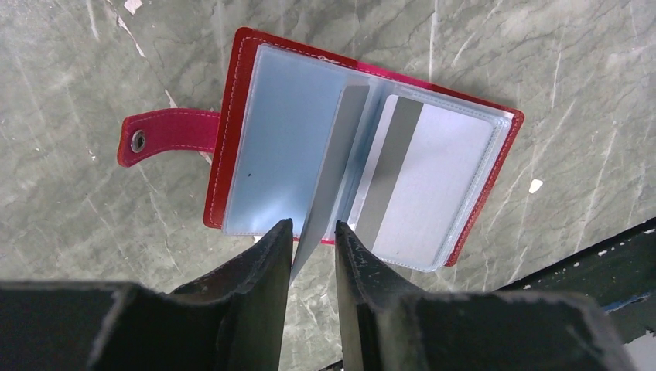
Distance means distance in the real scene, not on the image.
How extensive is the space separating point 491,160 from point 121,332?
0.566ft

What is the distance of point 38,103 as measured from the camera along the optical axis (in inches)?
6.04

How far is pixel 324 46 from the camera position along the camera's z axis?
0.16 meters

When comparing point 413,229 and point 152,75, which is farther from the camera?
point 413,229

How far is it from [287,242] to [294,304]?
11.1cm

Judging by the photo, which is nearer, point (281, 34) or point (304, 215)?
point (281, 34)

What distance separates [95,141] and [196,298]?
140mm

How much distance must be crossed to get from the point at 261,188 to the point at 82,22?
0.11 metres

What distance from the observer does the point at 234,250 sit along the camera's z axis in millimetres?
200

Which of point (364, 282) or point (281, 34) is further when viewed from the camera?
point (281, 34)

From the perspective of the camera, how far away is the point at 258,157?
0.519ft

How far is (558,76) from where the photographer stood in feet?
0.62

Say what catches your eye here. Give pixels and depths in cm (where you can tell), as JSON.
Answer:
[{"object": "grey credit card", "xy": [333, 163]}, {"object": "red card holder", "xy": [232, 100], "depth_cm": 15.6}]

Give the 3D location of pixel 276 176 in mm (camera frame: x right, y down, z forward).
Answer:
(-25, -5, 165)

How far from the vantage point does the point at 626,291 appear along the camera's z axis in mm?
268

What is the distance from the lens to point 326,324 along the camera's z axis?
9.22 inches

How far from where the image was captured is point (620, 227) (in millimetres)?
242

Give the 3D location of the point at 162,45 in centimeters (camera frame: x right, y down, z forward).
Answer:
(-7.6, -6.5, 15.2)
